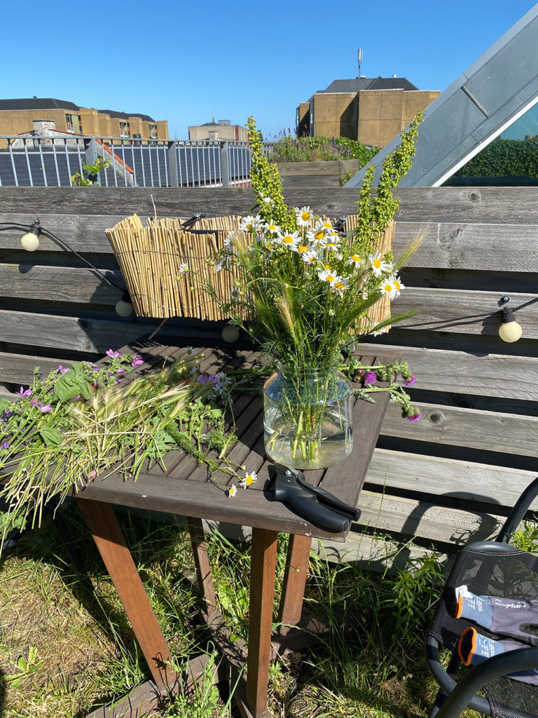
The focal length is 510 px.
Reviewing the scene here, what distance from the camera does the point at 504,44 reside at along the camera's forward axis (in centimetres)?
184

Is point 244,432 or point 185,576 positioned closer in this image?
point 244,432

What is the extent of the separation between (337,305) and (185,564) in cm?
209

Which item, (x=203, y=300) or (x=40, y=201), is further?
(x=40, y=201)

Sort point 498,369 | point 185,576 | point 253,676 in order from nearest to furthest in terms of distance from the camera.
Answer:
point 253,676
point 498,369
point 185,576

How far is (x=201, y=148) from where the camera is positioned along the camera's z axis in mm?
9812

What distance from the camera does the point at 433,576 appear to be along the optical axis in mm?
2562

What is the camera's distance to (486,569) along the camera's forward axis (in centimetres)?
174

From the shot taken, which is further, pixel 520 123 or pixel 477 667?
pixel 520 123

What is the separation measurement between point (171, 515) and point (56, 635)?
2.65 ft

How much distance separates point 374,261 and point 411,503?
72.1 inches

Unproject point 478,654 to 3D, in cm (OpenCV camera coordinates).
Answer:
(60, 85, 146)

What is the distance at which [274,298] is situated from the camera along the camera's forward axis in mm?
1238

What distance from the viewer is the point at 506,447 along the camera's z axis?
2369 millimetres

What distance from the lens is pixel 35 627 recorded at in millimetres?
2543

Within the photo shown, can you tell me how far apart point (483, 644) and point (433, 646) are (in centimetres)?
14

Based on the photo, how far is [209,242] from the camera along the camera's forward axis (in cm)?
201

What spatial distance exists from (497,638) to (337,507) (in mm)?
813

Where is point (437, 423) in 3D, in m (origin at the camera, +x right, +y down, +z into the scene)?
(0.81, 0.31, 2.44)

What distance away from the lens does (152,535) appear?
3033 millimetres

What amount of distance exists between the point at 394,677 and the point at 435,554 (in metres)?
0.60

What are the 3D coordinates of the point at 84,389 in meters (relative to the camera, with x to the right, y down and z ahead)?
(-0.61, 0.10, 1.67)

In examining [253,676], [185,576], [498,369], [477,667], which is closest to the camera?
[477,667]
